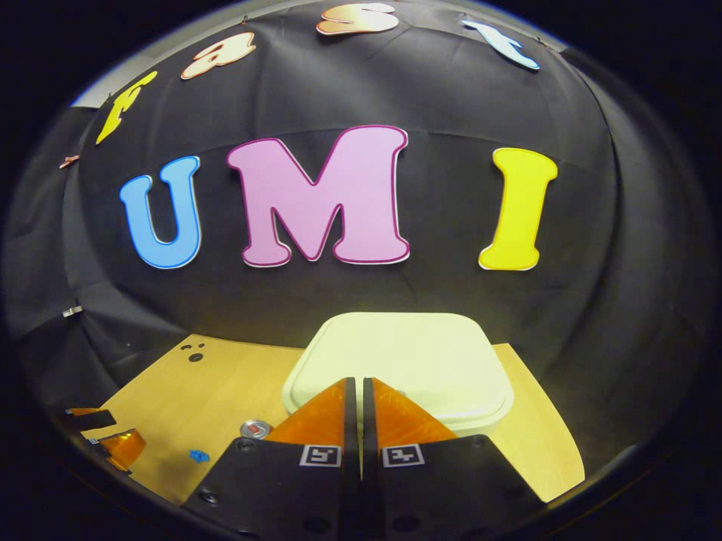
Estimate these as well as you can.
Question: Hey, which is nearer the camera, the point at x=328, y=219 or the point at x=154, y=297?
[1] the point at x=328, y=219 [2] the point at x=154, y=297
Answer: 1

Question: Identify whichever of the point at x=401, y=422 and the point at x=377, y=149 lies farther from the camera.
[1] the point at x=401, y=422 [2] the point at x=377, y=149
Answer: 2

Question: Need depth of the point at x=370, y=164 from the camera.
[1] 0.186 m [2] 0.388 m
Answer: 2

